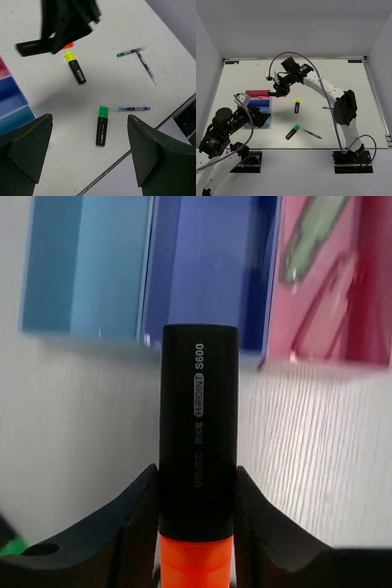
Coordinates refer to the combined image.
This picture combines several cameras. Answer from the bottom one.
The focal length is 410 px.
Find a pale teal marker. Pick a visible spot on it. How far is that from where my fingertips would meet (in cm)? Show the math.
Where the fingertips would meet: at (197, 475), depth ≈ 14.9 cm
Pale teal marker: at (313, 224), depth ≈ 29.2 cm
Forward = object depth - fingertip depth = 29.2 - 14.9 = 14.3 cm
Right of the fingertips ≈ 7.7 cm
Down from the fingertips ≈ -16.4 cm
Straight-line distance = √(forward² + right² + down²) = √(14.3² + 7.7² + (-16.4)²) = 23.1 cm
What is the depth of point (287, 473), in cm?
30.9
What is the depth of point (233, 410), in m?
0.132
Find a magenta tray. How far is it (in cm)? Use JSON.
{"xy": [371, 277], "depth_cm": 28.4}
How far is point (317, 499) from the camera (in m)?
0.309
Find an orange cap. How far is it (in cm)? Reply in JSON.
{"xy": [195, 574], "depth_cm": 13.9}
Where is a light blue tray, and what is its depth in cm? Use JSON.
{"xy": [83, 257], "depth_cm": 30.9}
